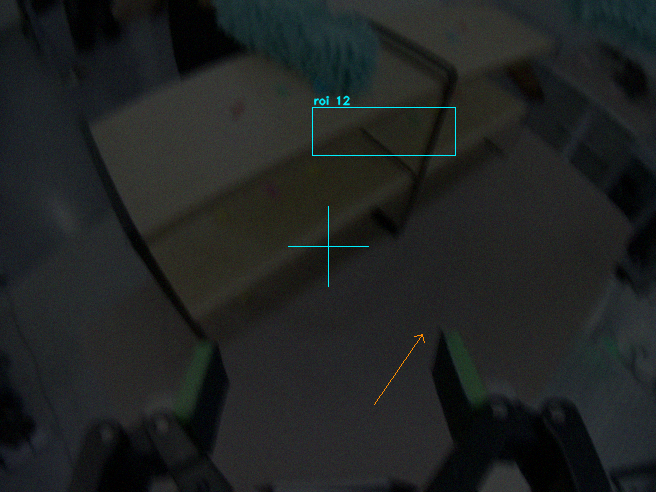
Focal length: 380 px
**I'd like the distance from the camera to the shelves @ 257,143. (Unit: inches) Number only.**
14.0

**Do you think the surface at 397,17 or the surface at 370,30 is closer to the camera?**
surface at 370,30

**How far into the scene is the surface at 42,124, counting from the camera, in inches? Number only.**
84.3

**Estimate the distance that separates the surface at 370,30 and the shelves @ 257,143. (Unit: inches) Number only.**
7.9

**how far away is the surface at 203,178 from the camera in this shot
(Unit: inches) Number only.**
12.9

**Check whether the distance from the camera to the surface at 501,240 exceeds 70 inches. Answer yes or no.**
No

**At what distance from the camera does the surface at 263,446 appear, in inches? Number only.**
19.9

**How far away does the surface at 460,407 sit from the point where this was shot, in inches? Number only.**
4.1

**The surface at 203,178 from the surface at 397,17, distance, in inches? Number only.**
17.9

